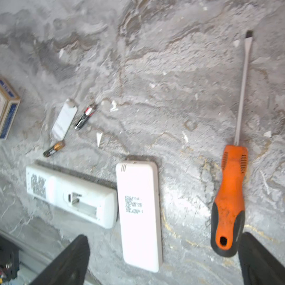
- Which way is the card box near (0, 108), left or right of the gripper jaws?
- Going by the photo, left.
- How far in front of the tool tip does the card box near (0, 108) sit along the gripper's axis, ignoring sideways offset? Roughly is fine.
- About 24 centimeters.
